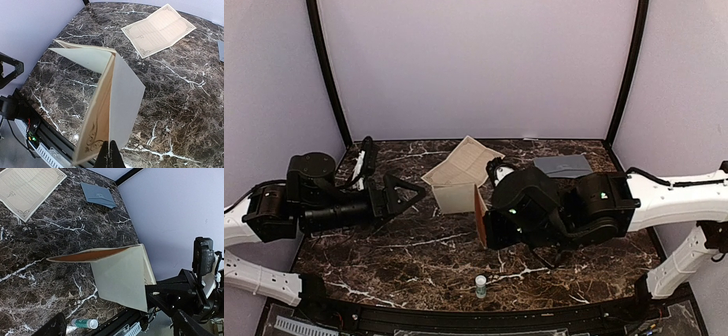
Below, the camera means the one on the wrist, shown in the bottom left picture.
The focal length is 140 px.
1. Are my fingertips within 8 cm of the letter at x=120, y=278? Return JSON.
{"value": false}
